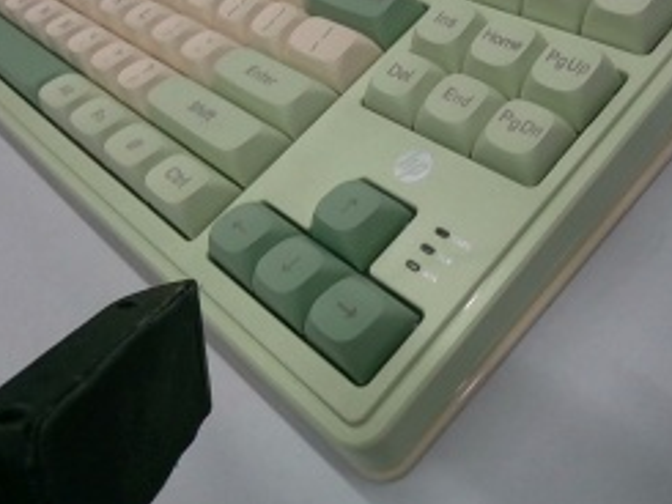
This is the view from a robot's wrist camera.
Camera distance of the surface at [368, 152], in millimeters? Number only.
151
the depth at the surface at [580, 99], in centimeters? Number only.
12.8
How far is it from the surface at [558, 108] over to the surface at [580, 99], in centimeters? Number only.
0.5
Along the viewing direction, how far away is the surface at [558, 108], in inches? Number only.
5.2
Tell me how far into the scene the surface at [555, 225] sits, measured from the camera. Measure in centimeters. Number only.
12.4
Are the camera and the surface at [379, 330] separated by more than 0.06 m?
Yes
